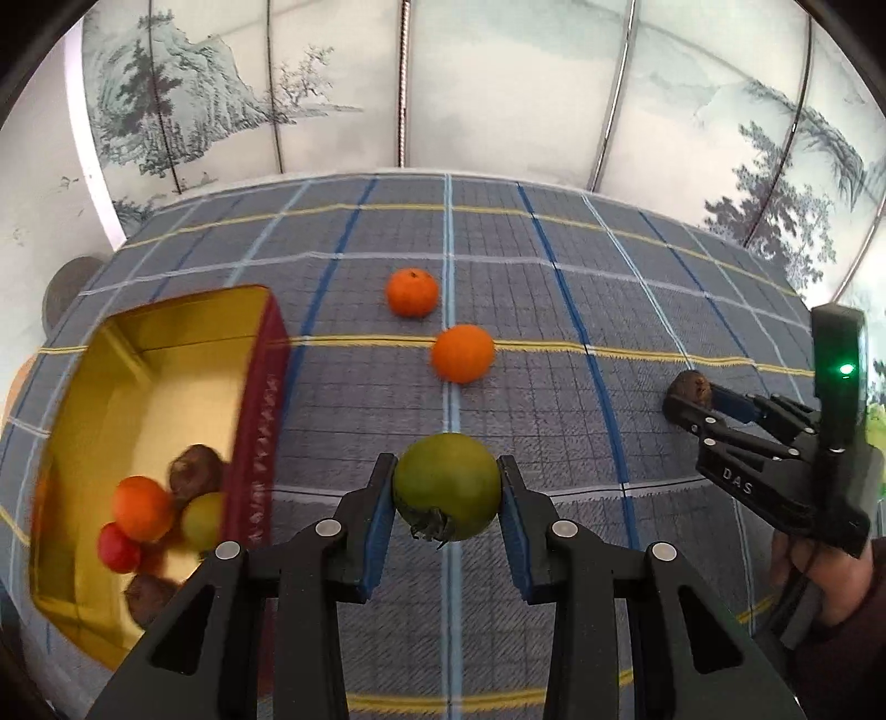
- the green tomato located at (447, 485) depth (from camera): 0.092 metres
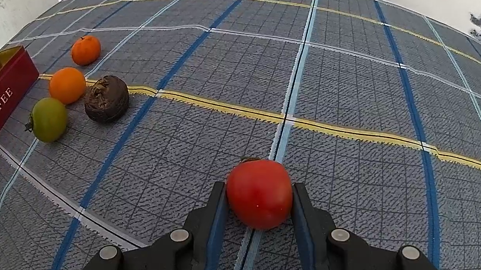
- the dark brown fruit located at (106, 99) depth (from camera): 0.150 metres
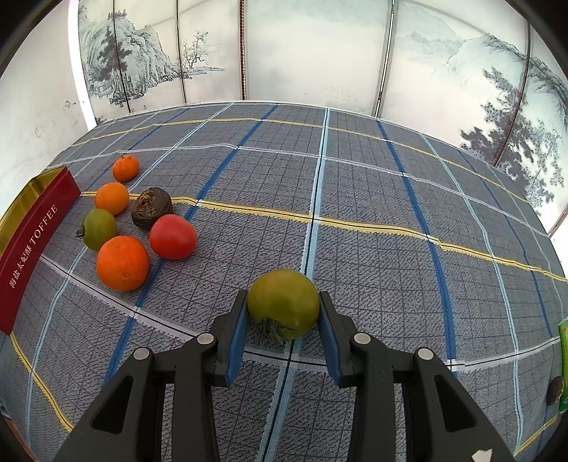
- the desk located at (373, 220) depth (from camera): 0.174 metres
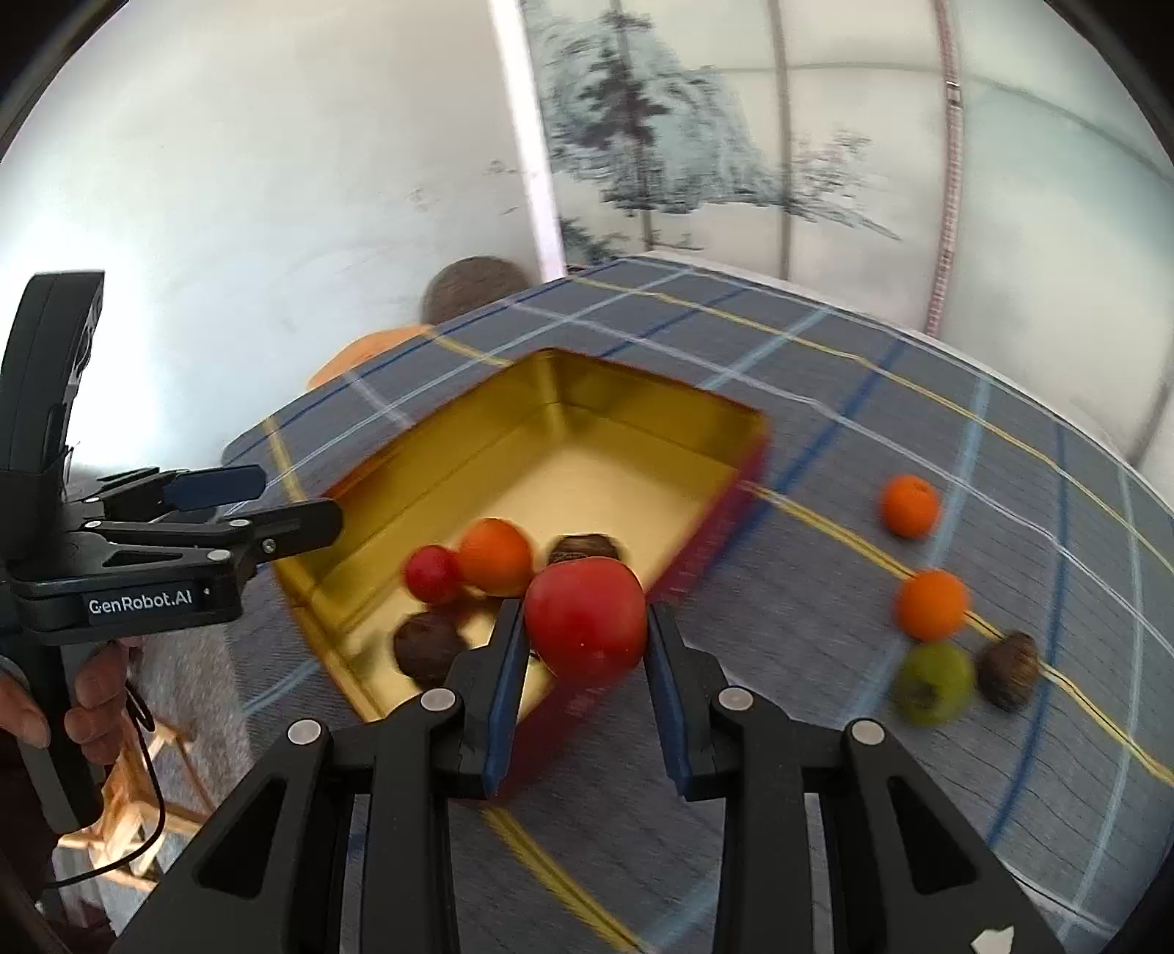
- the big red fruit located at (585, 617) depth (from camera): 0.100 metres
